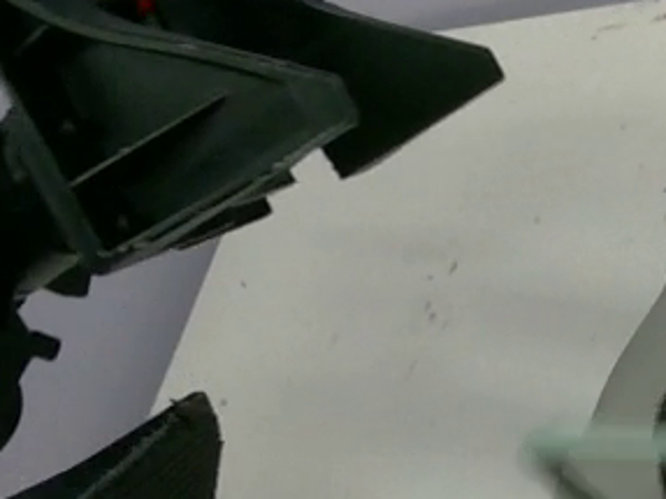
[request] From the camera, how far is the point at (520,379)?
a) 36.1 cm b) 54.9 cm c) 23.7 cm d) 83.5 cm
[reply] b
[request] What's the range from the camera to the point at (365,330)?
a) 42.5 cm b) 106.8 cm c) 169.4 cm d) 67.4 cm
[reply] d
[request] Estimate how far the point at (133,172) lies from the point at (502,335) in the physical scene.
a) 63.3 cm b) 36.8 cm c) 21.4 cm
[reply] b
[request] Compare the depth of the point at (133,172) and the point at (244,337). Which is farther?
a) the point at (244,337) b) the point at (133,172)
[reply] a
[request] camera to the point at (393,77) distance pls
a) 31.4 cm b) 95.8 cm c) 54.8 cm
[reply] a
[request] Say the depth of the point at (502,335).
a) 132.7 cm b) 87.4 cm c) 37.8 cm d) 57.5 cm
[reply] d
